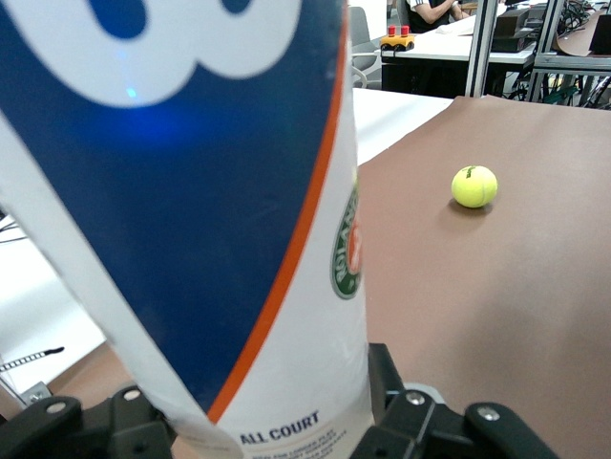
(1) does the can @ (x=219, y=220) exceed 50mm in distance from the camera
Solution: Yes.
(2) Which lies at a shorter distance from the camera: point (x=320, y=62) or point (x=81, y=388)? Reply in plain English.
Solution: It's point (x=320, y=62).
(3) Does point (x=239, y=101) lie beyond 100mm of the camera?
Solution: No.
(4) Depth estimate for point (x=304, y=16), please. No need to be exact. Reply in plain English.
Solution: Point (x=304, y=16) sits about 63mm away.
(5) How far apart, point to point, are point (x=277, y=221) and the can @ (x=219, y=220)? No need to be exact. Reply in plain English.
Solution: Roughly 12mm in a straight line.
(6) How far from the camera would you say point (x=349, y=398) is? No need to be exact. Reply in plain English.
Solution: 118mm, roughly.
